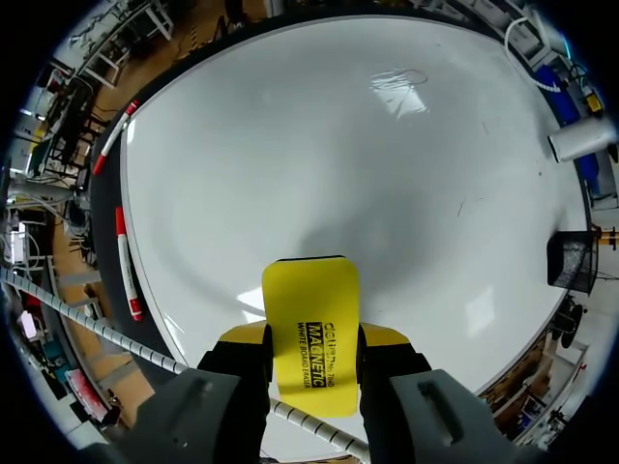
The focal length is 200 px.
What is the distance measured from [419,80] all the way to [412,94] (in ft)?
0.102

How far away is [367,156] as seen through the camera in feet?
0.530

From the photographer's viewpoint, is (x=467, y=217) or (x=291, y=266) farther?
(x=467, y=217)

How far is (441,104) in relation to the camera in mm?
158

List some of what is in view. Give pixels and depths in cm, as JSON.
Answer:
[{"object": "eraser", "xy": [311, 333], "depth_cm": 9.0}]

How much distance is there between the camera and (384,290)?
160 millimetres

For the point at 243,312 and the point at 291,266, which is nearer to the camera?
the point at 291,266

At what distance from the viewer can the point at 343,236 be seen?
16.2 centimetres

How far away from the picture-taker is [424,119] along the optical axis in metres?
0.159

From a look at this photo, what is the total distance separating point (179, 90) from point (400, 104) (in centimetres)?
27.3

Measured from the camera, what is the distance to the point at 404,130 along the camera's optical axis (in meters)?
0.160

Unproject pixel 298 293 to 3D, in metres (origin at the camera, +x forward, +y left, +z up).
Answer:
(0.091, 0.007, -0.026)

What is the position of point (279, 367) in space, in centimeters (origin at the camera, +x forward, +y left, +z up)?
(9.0, 1.9, -6.9)

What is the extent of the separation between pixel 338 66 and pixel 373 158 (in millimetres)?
120

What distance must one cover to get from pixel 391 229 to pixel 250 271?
0.123m

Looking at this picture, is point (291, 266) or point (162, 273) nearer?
point (291, 266)

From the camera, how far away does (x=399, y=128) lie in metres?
0.160

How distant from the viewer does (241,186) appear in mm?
165
